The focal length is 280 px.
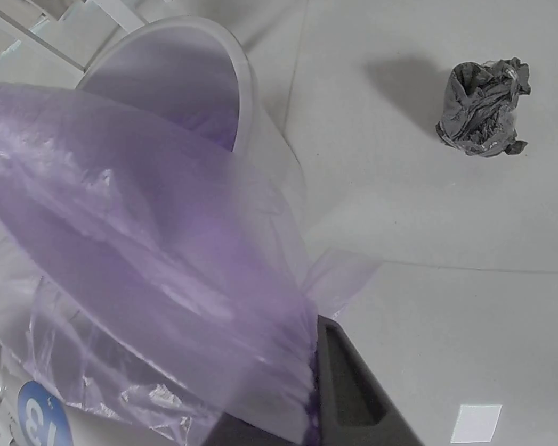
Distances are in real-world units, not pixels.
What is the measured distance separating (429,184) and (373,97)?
152mm

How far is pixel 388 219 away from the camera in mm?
342

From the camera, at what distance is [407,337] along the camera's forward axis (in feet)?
1.052

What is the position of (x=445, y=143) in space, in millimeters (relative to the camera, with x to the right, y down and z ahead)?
(221, -100, 316)

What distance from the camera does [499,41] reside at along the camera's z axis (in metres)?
0.294

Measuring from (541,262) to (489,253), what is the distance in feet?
0.255

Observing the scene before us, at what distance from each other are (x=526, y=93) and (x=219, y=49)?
29.1cm

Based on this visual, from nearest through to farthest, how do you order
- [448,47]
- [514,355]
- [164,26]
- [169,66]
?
1. [164,26]
2. [169,66]
3. [514,355]
4. [448,47]

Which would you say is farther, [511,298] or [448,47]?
[448,47]

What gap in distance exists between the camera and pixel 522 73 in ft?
0.551

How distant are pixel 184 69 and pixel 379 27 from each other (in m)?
0.336

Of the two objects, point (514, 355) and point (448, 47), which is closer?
point (514, 355)

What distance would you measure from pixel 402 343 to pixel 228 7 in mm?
690

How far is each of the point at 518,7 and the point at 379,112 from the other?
0.357m

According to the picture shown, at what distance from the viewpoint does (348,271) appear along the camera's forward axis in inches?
13.72

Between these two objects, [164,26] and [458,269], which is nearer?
[164,26]

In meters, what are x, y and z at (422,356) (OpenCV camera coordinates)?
(0.178, 0.177, 0.312)

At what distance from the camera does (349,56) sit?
1.245 ft

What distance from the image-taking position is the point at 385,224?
1.126 ft

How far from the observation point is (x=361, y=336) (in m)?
0.340

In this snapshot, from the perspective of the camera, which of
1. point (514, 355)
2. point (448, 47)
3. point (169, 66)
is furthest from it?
point (448, 47)

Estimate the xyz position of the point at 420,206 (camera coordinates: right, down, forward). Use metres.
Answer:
(0.182, -0.017, 0.329)

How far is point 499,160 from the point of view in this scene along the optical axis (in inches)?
11.58
